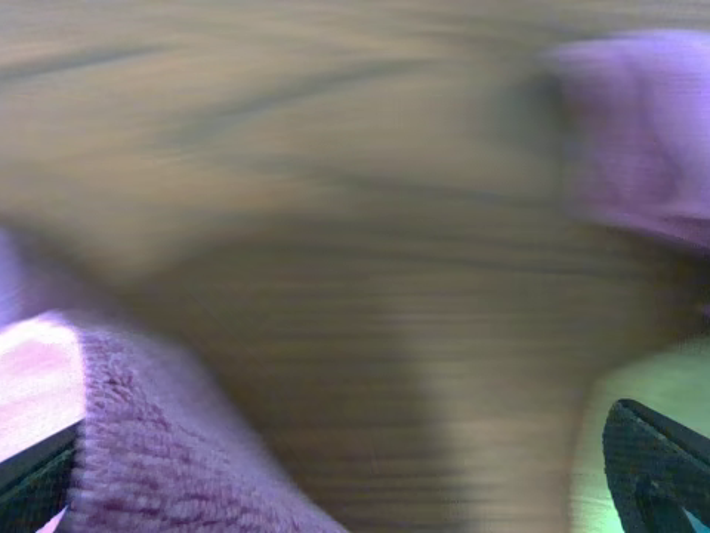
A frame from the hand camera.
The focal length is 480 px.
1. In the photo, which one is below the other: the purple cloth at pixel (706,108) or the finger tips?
The finger tips.
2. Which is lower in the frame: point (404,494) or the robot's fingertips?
Point (404,494).
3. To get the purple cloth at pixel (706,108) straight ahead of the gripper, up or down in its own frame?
Up.
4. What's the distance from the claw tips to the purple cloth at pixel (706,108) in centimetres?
17.6 centimetres.
